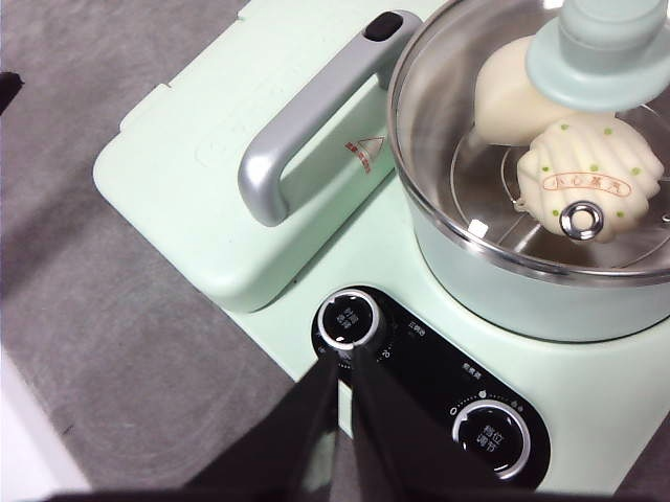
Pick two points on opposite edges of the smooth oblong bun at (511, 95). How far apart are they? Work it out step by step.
Real span ≈ 4.5 cm
Edges: (489, 58), (536, 137)
Apparent span = √((536 − 489)² + (137 − 58)²) = 92 px
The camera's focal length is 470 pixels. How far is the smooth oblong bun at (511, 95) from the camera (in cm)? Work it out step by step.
Depth = focal length × real span / apparent span = 470 × 4.5 / 92 = 23.0 cm
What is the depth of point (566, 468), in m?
0.209
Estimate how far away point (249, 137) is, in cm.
29.2
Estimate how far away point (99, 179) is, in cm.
31.4
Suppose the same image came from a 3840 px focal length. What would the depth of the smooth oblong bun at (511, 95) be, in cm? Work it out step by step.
Depth = focal length × real span / apparent span = 3840 × 4.5 / 92 = 187.8 cm
